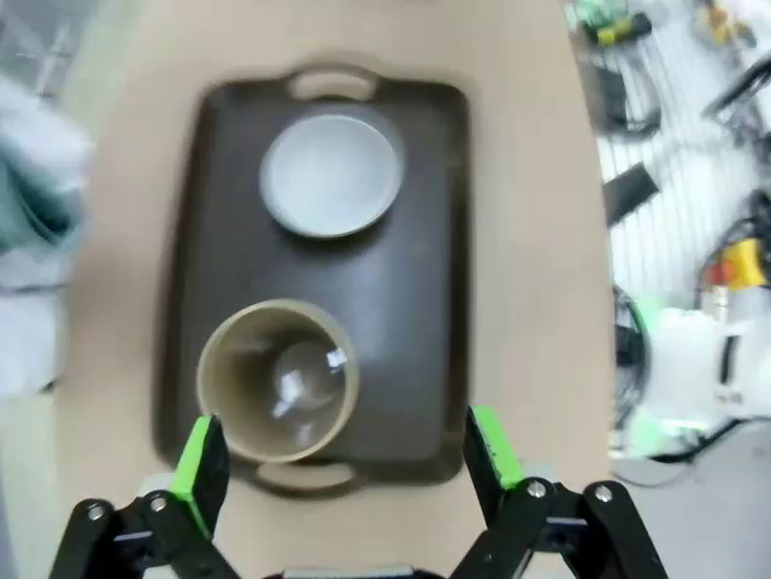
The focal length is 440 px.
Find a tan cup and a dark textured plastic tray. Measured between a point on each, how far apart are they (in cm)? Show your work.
Tan cup: at (277, 364), depth ~ 38.9 cm
Dark textured plastic tray: at (392, 280), depth ~ 40.8 cm
Gap across the image ~ 13.0 cm
Depth gap = 40.8 - 38.9 = 1.9 cm
Distance = sqrt(gap across the image**2 + depth gap**2) = sqrt(13.0**2 + 1.9**2) = 13.1 cm
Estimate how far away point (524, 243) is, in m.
0.423
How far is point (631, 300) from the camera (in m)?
0.540
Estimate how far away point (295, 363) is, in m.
0.390
